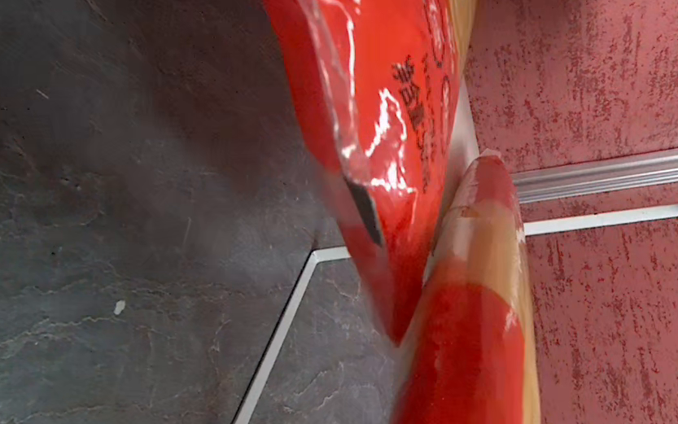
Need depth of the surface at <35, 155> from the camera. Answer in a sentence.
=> The surface at <35, 155> sits 0.268 m from the camera.
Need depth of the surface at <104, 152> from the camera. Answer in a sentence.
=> The surface at <104, 152> sits 0.303 m from the camera.
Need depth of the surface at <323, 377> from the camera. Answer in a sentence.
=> The surface at <323, 377> sits 0.497 m from the camera.
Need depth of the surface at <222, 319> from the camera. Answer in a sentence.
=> The surface at <222, 319> sits 0.375 m from the camera.
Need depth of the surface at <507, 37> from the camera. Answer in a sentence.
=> The surface at <507, 37> sits 0.535 m from the camera.
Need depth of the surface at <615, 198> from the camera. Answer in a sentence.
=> The surface at <615, 198> sits 0.723 m from the camera.
